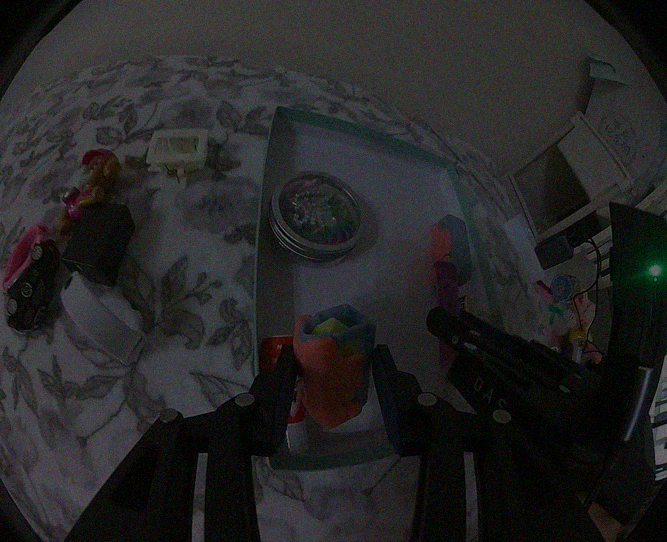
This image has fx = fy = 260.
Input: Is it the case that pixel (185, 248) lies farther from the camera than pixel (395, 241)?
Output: No.
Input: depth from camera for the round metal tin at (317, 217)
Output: Close to 17.3 centimetres.
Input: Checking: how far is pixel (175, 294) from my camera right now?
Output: That's 14.7 centimetres.
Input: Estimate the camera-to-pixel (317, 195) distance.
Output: I'd estimate 18.1 centimetres.
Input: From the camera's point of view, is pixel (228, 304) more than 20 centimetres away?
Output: No.
